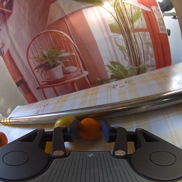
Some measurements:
dist the spot at (89, 10) to the worktop @ (164, 126)?
[1] 29.8 centimeters [2] 54.7 centimeters
[2] 54.7 centimeters
Let me know the depth of the spot at (175, 59).
[1] 20.4 centimeters [2] 41.4 centimeters
[2] 41.4 centimeters
With the worktop @ (164, 126) as zero, what's the depth of the spot at (40, 96)?
[1] 69.3 centimeters [2] 34.7 centimeters
[1] 69.3 centimeters
Camera-to-spot at (76, 81) range?
[1] 93.7 centimeters [2] 66.6 centimeters
[2] 66.6 centimeters
